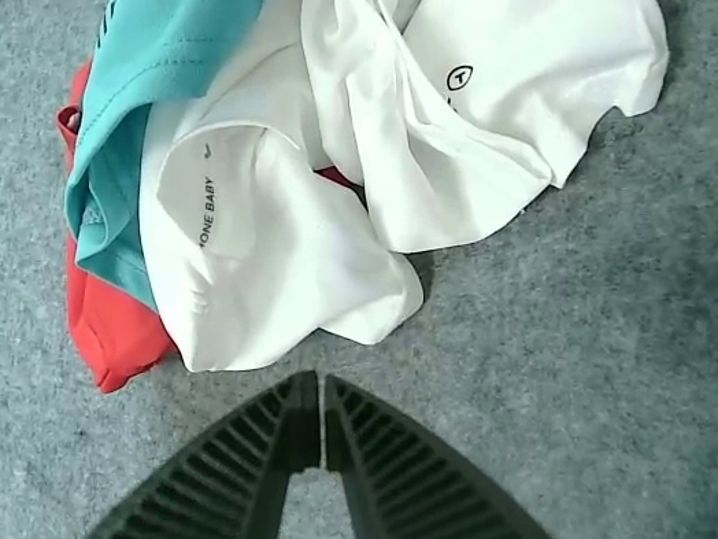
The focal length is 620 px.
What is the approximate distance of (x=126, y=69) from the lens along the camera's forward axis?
193 mm

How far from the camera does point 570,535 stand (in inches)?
8.62

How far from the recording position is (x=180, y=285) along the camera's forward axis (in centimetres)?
20.8

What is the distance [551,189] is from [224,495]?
0.614ft

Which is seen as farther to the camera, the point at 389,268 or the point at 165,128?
the point at 389,268

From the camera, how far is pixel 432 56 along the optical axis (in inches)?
9.42

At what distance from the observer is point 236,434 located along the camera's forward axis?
109 mm

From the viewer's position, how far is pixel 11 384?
36.2 cm

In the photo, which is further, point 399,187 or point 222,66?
point 399,187

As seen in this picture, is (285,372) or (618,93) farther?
(285,372)

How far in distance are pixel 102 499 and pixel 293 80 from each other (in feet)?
0.783

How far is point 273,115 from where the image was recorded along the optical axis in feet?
0.702

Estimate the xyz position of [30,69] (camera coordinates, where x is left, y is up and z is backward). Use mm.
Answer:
(209, 127, -396)

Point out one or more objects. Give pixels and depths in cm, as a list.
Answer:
- white shirt (492, 77): 22.2 cm

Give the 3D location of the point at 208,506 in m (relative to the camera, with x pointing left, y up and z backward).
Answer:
(0.022, -0.035, -0.091)

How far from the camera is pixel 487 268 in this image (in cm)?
24.7

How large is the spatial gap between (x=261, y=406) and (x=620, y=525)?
157 mm

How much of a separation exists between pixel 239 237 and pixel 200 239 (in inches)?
0.62
